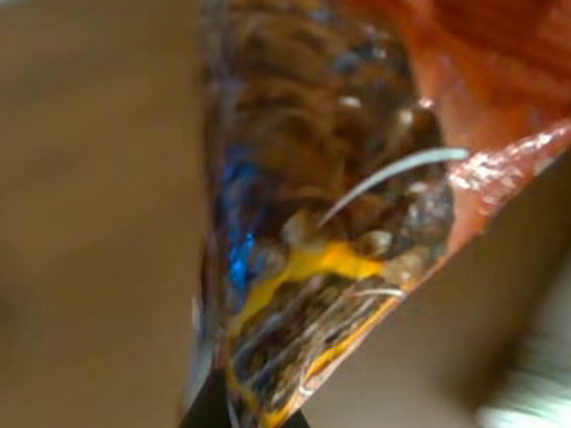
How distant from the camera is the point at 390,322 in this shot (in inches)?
11.98

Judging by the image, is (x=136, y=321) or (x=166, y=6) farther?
(x=166, y=6)

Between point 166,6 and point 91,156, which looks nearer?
point 91,156

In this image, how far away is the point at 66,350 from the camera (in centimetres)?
25.2

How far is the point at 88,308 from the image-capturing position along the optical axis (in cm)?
26.0

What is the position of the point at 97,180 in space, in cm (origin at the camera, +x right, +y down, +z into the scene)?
(-10.8, -1.9, 27.8)

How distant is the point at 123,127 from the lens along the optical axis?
0.29 metres

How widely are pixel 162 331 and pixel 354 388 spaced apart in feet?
0.37

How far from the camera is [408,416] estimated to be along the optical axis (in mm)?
292

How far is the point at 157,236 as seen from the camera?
28.0 cm

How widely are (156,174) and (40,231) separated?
71mm

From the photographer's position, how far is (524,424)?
1.010ft

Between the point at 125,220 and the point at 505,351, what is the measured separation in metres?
0.24

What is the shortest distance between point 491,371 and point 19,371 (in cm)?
26.9

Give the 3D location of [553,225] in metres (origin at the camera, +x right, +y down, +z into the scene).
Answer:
(0.180, 0.008, 0.353)

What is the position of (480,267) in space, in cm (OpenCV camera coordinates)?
(12.3, 3.4, 33.0)

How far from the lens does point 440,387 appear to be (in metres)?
0.30

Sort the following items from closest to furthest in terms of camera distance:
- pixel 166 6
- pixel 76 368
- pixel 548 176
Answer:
pixel 76 368 < pixel 166 6 < pixel 548 176

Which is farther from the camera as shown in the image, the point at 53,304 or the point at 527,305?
the point at 527,305

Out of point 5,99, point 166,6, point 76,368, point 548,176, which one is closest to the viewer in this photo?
point 76,368

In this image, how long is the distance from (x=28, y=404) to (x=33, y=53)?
0.20 meters

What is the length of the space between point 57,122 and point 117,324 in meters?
0.12

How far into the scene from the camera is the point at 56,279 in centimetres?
25.9
